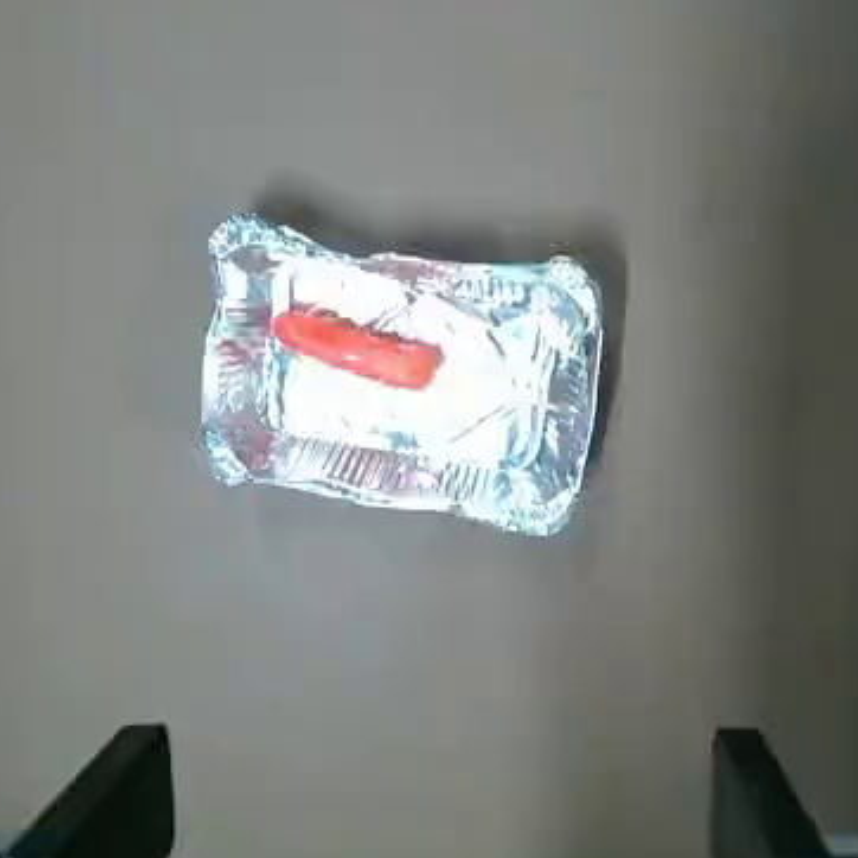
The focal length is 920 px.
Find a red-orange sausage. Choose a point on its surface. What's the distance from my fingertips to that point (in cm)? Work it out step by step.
Where the fingertips would meet: pixel (448, 742), depth ≈ 15.6 cm
Red-orange sausage: pixel (394, 361), depth ≈ 54.1 cm
Forward = object depth − fingertip depth = 54.1 − 15.6 = 38.5 cm
Right of the fingertips ≈ -5.2 cm
Down from the fingertips ≈ -9.9 cm
Straight-line distance = √(forward² + right² + down²) = √(38.5² + (-5.2)² + (-9.9)²) = 40.1 cm
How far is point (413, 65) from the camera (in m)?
0.520
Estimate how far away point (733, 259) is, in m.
0.532
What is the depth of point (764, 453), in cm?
55.7
